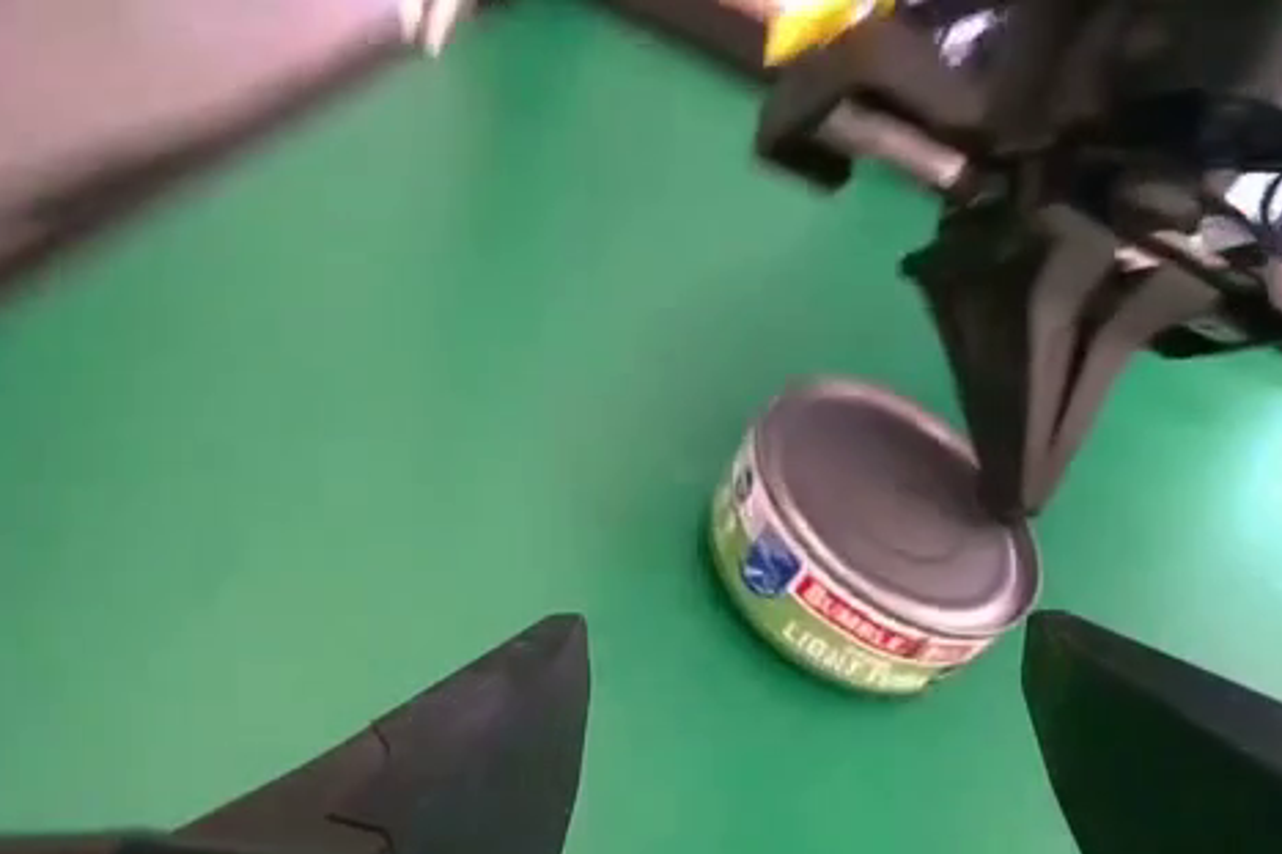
Query: Let's figure out how wide the silver-lidded tin is. (in cm) Format: JSON
Result: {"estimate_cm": 7.9}
